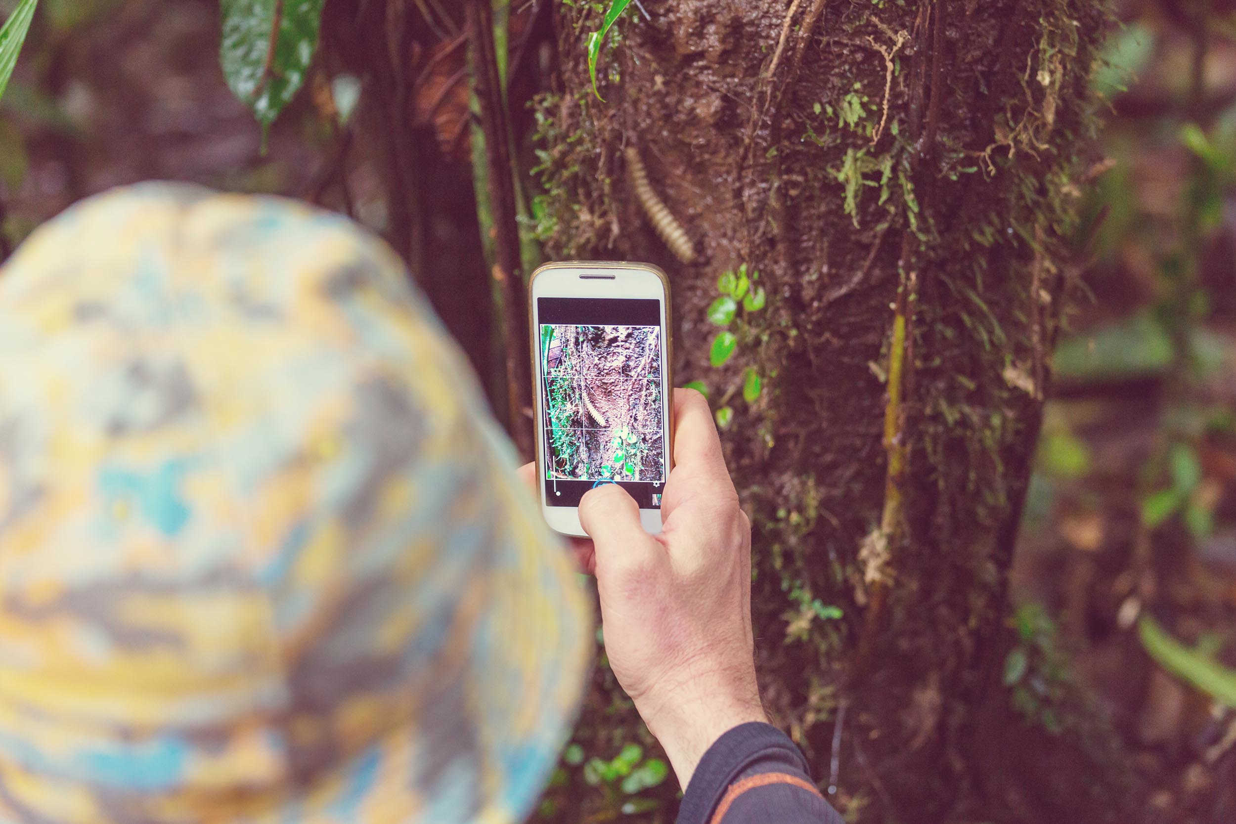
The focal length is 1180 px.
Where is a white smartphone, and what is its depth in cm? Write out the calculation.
Pixel: (601, 386)
Opposite edges: (584, 534), (601, 265)
Apparent span = sqrt((601 - 584)**2 + (534 - 265)**2) = 270 px
Actual span ~ 13.5 cm
Distance = focal length * actual span / apparent span = 1180 * 13.5 / 270 = 59.0 cm
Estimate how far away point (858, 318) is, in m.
0.619
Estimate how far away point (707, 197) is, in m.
0.606
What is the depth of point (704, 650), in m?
0.520
